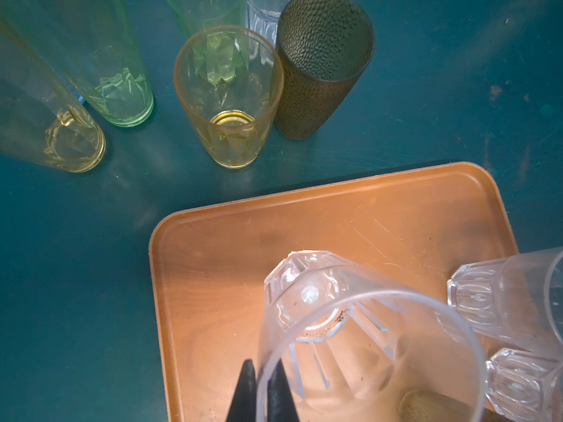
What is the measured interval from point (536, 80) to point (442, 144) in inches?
6.42

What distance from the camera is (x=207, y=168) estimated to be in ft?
0.846

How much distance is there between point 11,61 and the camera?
0.128 m

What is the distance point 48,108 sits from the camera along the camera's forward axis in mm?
158

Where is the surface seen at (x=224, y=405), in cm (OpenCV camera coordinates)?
(-5.4, 17.1, 20.4)

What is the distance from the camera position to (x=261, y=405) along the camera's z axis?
72 mm

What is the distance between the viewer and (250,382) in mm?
74

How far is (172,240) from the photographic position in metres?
0.231

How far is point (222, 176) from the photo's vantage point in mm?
258

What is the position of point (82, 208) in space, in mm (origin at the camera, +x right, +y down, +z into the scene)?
(-207, -3, 226)

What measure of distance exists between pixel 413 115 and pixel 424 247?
0.494ft

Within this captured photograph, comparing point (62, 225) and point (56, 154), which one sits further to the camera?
point (62, 225)

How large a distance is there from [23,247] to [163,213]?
0.455ft

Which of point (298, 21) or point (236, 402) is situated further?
point (298, 21)

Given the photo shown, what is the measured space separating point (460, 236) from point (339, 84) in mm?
214

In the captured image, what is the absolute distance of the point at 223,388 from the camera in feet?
0.679

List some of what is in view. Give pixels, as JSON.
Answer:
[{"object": "short clear faceted tumbler", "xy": [338, 321]}]

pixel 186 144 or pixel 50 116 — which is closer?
pixel 50 116
